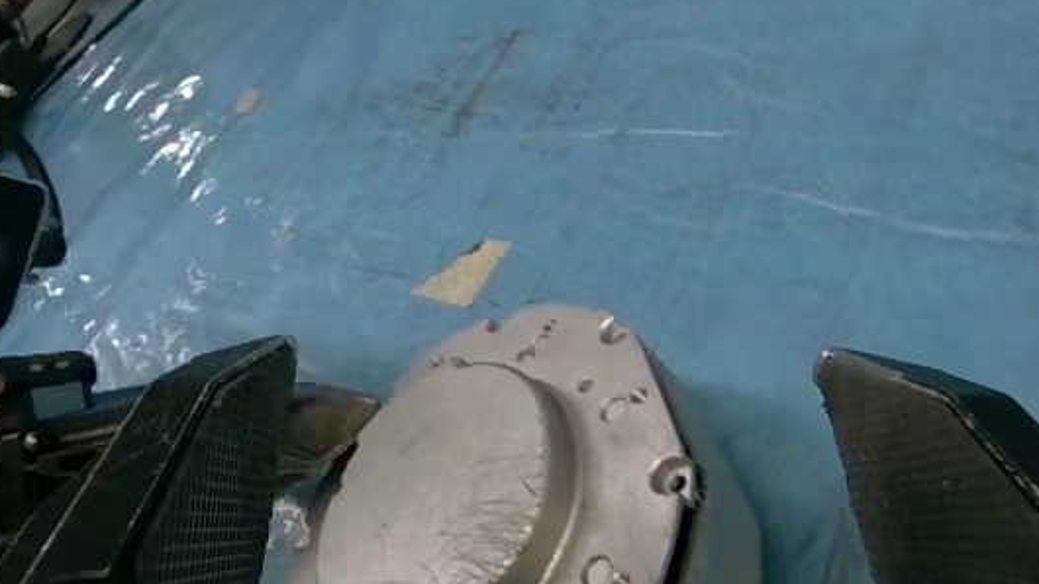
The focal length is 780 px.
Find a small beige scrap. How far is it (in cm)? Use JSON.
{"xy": [457, 287], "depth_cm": 24.6}
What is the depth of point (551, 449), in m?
0.123
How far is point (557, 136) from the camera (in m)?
0.260
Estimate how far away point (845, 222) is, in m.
0.178
